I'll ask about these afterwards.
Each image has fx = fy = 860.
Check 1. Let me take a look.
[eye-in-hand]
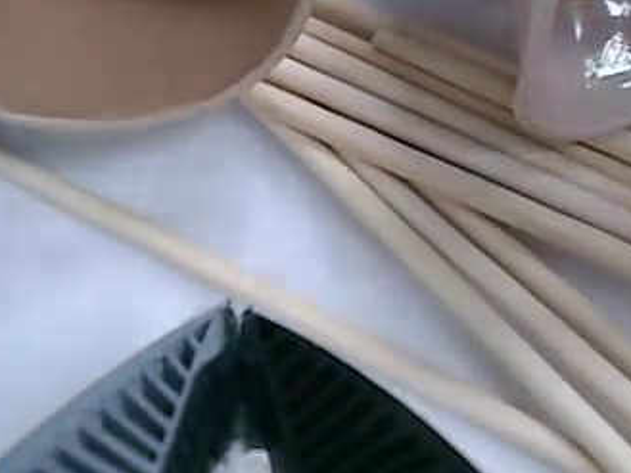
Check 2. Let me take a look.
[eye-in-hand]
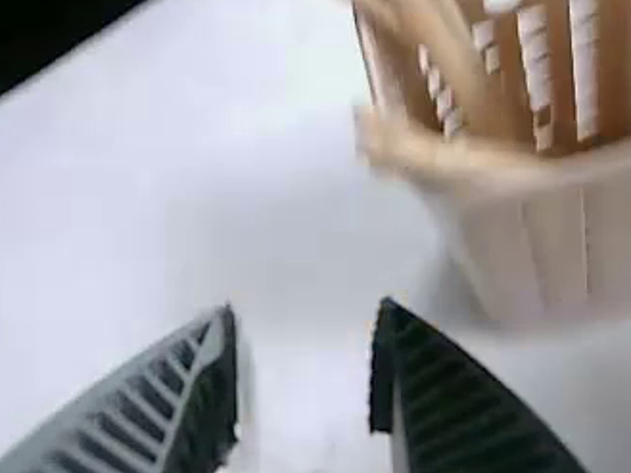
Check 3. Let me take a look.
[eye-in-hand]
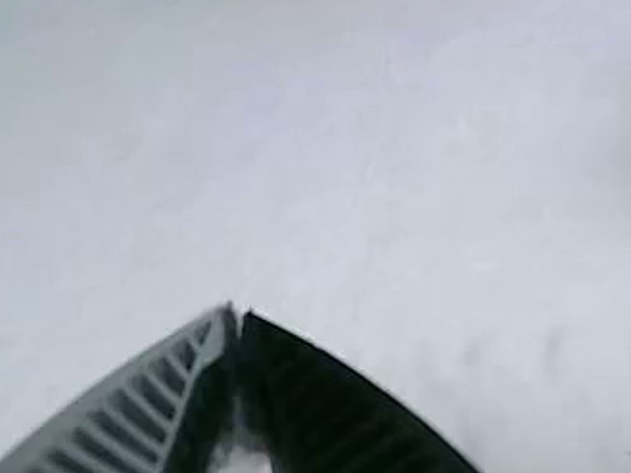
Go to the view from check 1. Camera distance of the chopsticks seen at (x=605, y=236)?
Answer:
158 mm.
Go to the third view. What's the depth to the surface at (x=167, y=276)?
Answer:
321 mm.
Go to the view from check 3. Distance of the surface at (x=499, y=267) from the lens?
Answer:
289 mm.
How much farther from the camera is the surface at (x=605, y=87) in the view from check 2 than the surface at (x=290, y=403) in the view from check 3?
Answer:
176 mm.
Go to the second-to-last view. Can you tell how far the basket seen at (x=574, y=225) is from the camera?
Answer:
243 mm.
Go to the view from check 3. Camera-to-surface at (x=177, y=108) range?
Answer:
407 mm.
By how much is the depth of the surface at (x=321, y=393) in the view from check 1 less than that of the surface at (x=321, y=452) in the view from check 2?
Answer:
246 mm.
